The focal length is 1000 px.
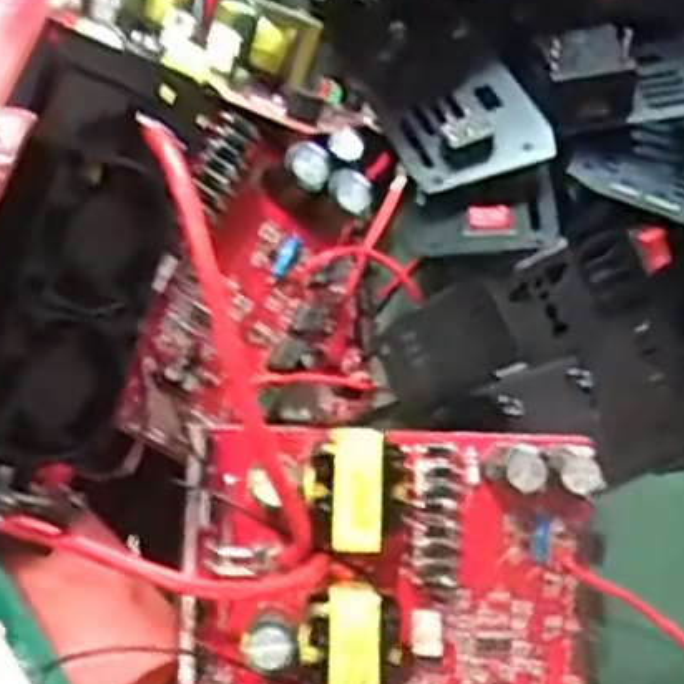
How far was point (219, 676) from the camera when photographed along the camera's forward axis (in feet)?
1.01

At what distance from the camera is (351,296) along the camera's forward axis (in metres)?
0.37

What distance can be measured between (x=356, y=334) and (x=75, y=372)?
132mm

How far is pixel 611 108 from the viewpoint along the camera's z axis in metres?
0.40

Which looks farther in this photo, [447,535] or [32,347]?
[447,535]

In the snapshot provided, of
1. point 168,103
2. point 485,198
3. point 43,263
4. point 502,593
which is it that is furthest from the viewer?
point 485,198

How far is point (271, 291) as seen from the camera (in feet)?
1.12

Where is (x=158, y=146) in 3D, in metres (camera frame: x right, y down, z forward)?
(-0.048, -0.051, 0.265)

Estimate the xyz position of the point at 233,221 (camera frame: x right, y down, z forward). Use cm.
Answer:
(-3.6, -4.0, 33.7)

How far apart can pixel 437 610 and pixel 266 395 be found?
86mm

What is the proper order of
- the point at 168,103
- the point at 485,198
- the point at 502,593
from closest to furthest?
1. the point at 168,103
2. the point at 502,593
3. the point at 485,198

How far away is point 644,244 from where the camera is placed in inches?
15.51

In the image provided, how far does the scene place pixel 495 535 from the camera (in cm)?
31.6

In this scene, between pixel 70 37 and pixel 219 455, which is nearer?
pixel 70 37

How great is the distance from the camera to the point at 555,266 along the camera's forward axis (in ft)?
1.23

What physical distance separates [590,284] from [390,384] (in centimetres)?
9.1

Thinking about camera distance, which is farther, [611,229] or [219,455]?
[611,229]

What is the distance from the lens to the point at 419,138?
1.249 feet

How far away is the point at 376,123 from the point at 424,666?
0.688 ft

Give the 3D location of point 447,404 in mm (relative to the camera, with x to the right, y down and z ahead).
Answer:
(38, 22, 360)

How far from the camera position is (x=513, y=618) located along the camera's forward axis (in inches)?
12.42

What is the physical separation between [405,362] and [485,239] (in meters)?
0.05

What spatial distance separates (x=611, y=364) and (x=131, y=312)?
0.18 meters
